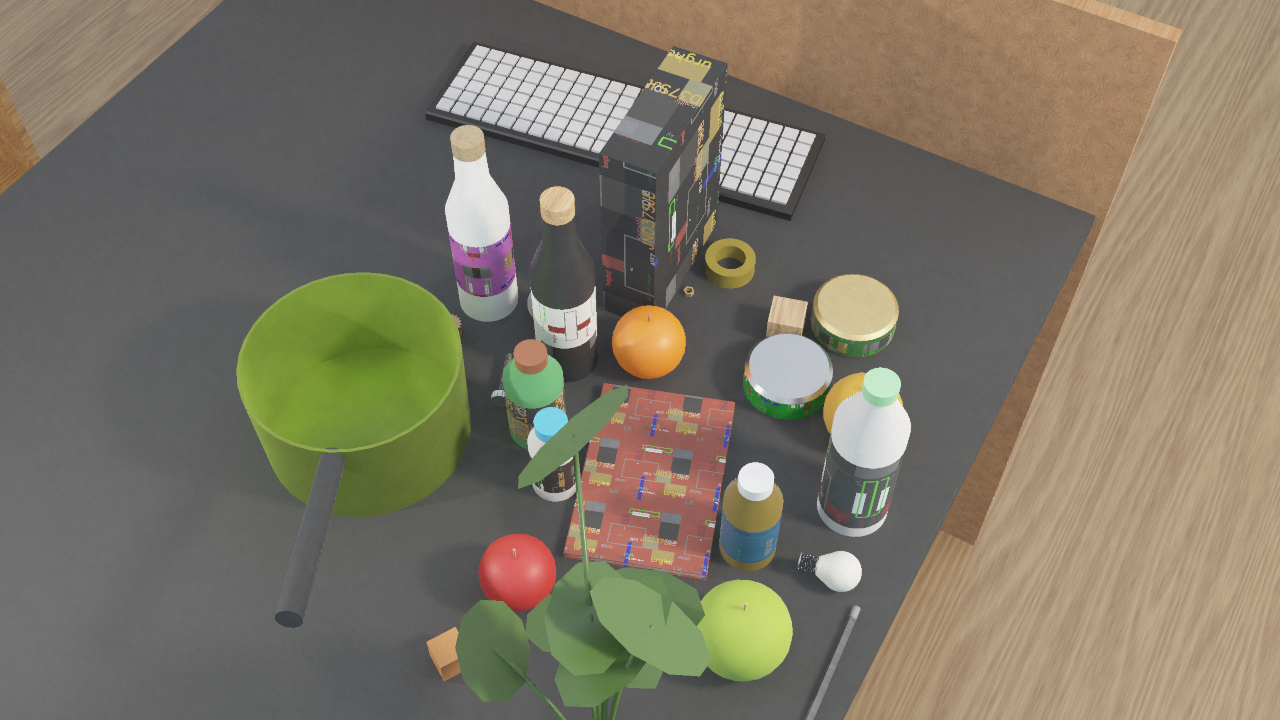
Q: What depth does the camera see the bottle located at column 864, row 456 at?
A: Maybe 1.16 meters.
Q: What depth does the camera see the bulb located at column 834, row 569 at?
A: Maybe 1.21 meters.
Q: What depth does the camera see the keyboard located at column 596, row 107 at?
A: Maybe 1.58 meters.
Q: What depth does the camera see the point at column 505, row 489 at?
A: Maybe 1.30 meters.
